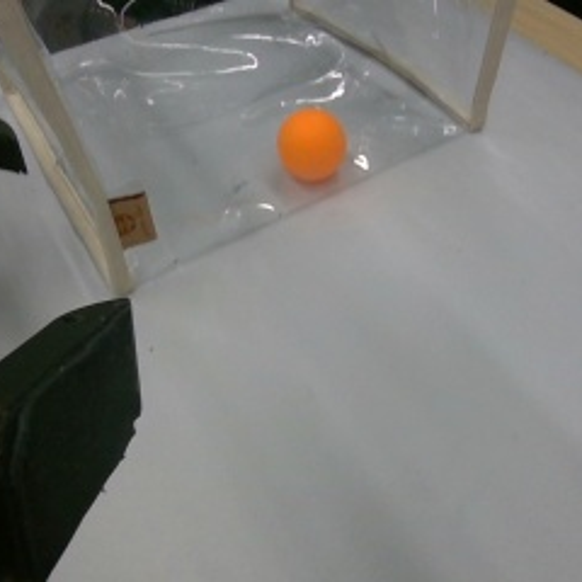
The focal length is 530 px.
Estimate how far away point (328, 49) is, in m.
0.397
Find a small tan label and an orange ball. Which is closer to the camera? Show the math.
Small tan label: at (129, 207), depth ≈ 23.6 cm
Orange ball: at (311, 137), depth ≈ 29.3 cm
Compare the depths: 23.6 < 29.3
Answer: small tan label
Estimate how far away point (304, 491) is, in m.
0.214
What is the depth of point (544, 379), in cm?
24.3
